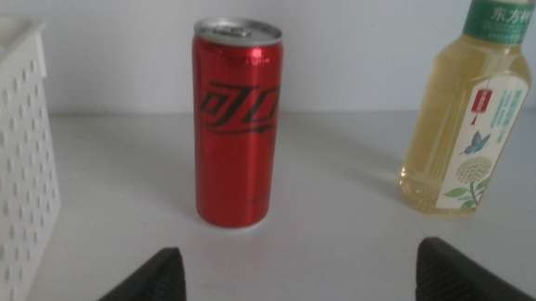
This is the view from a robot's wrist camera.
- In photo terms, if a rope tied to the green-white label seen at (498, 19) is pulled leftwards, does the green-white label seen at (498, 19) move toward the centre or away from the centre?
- Toward the centre
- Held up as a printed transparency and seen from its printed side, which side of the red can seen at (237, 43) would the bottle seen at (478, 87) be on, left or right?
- Right
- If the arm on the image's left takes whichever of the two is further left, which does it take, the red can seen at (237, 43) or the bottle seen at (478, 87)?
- The red can
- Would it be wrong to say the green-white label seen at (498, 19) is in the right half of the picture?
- No
